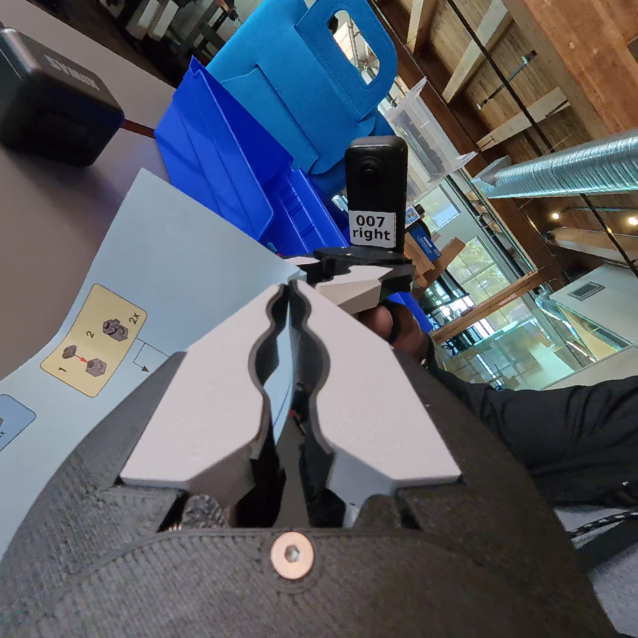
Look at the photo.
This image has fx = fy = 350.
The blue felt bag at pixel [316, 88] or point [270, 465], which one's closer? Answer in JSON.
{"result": "point [270, 465]"}

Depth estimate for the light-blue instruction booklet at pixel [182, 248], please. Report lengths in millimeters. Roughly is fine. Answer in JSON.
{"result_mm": 158}

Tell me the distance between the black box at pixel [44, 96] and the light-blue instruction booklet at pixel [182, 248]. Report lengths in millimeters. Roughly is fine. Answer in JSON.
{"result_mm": 166}

